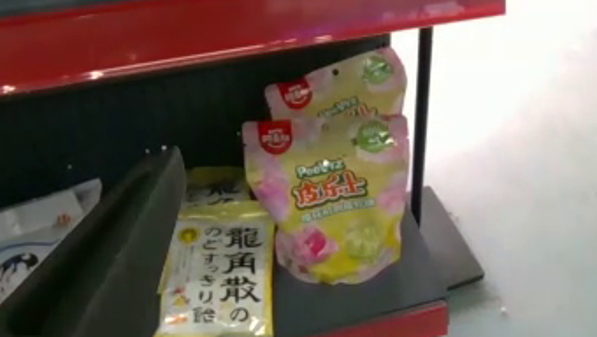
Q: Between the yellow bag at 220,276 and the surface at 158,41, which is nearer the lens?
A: surface at 158,41
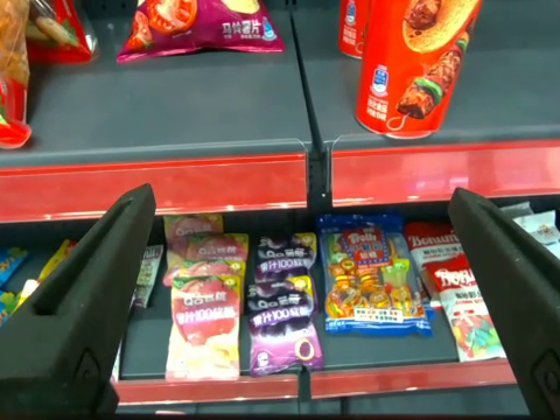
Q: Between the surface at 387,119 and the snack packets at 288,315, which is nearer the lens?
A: surface at 387,119
